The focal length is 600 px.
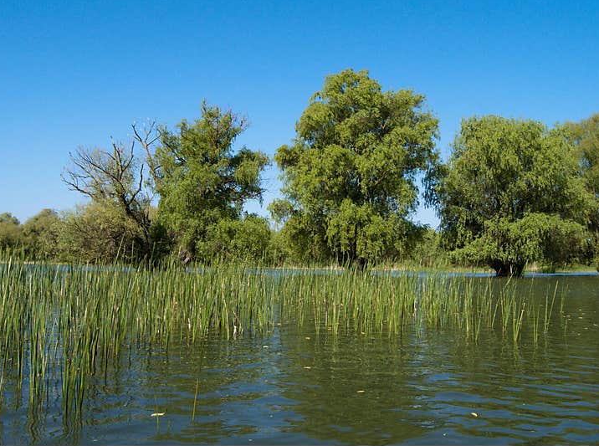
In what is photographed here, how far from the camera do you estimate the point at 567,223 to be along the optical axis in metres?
32.2

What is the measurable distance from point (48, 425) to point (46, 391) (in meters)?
1.04

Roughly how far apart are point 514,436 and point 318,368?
3334 mm

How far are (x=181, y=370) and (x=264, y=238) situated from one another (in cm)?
2816

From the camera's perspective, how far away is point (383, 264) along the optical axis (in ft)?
46.6

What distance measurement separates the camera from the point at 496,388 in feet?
21.7

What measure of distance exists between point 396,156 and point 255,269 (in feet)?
59.2

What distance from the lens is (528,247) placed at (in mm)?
31865

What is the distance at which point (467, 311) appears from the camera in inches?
452

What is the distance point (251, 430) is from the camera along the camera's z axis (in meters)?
5.12

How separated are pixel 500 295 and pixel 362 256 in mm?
10432

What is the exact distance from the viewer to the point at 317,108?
106 feet

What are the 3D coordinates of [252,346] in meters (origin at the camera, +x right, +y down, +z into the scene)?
(-0.75, 1.97, 9.48)

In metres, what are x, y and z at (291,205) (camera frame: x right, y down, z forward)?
(-0.43, -0.96, 32.52)

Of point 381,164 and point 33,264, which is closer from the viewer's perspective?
point 33,264

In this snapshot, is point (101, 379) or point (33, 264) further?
point (33, 264)

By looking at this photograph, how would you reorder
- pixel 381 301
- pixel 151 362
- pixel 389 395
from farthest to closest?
pixel 381 301 > pixel 151 362 > pixel 389 395

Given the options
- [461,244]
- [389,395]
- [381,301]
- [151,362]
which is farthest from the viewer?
[461,244]

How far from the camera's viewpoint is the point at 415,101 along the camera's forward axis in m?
33.2

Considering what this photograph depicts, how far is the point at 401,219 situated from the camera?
31.9 m

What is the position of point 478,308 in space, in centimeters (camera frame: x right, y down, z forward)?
(461, 219, 1513)

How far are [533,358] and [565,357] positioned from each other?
0.52m

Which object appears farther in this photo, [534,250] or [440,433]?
[534,250]
